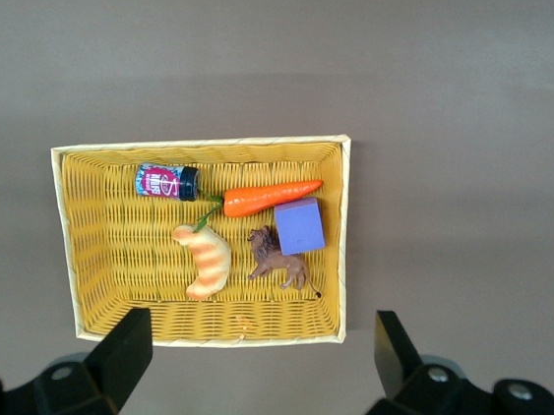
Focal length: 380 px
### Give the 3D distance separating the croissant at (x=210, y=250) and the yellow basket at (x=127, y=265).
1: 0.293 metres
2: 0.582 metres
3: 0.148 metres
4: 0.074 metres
3

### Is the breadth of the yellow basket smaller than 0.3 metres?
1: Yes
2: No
2

